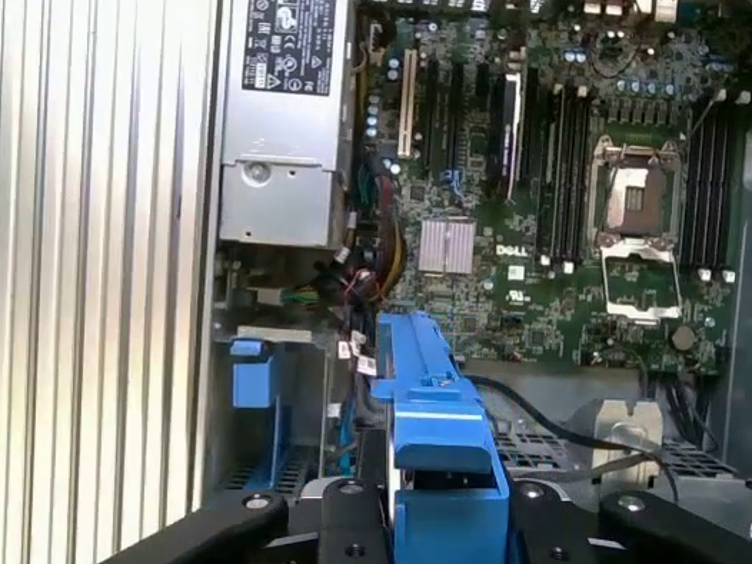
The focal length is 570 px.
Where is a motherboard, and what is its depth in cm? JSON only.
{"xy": [561, 153], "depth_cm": 47.5}
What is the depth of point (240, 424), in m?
0.42
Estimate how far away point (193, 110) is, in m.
0.51
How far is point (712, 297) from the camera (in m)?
0.49
